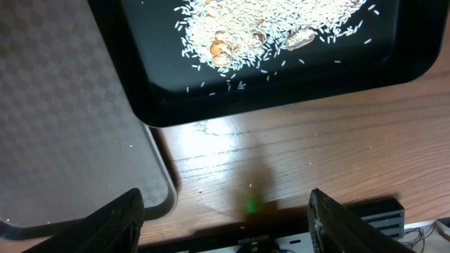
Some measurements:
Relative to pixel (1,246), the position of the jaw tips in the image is higher.
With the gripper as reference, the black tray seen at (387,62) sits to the right.
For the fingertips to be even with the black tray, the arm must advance 16.2 centimetres.
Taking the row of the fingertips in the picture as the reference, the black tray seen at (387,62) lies above it.
